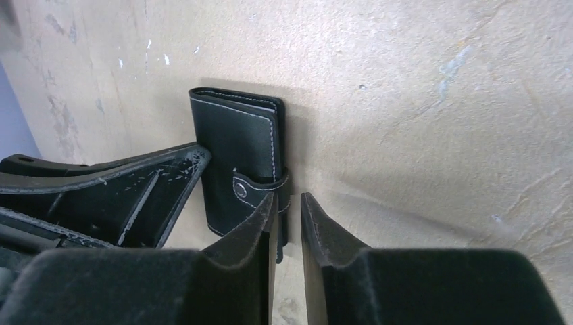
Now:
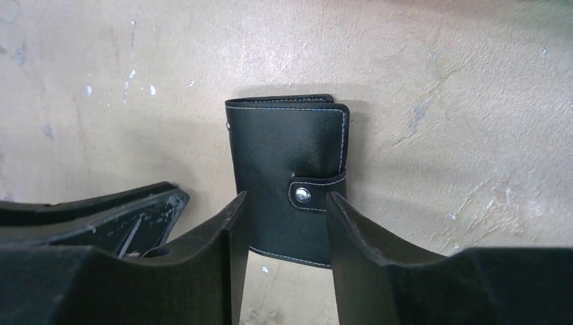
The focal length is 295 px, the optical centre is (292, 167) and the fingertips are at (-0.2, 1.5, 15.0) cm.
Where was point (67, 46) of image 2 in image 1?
[100, 20]
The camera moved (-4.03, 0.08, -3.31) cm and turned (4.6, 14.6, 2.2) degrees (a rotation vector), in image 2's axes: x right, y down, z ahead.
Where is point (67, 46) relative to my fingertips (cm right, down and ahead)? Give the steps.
Same point in image 1: (100, 20)
Lens distortion: small
Corrected for the turn = (100, 20) rotated by (-4.6, -14.6, -2.2) degrees = (-27, 28)
Parallax in x = -27 − 67 = -94 px
Pixels from centre = -27 − 292 = -319 px
Depth = (focal length × move right − pixels from centre × move ahead) / parallax = (295 × (-4.03) − (-319) × (-3.31)) / (-94) = (-1188.85 − 1055.89) / (-94) = -2244.74 / (-94) = 23.9 cm
Right of the camera ≈ -18.5 cm
Down from the camera ≈ -10.0 cm
From the fingertips = (right, down, depth) − fingertips = (-18.5, -10.0, 23.9) − (-0.2, 1.5, 15.0) = (-18.3, -11.5, 8.9) cm
If I closed now, would that point be between the fingertips? no
